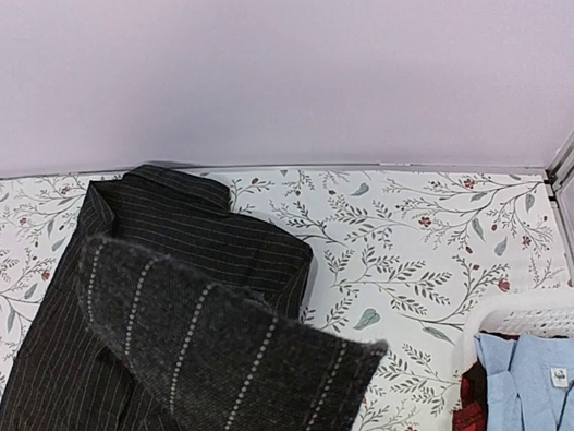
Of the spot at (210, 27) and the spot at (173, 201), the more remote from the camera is the spot at (173, 201).
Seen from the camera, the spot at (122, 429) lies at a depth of 33.0 cm.
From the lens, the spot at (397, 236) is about 43.5 cm away.
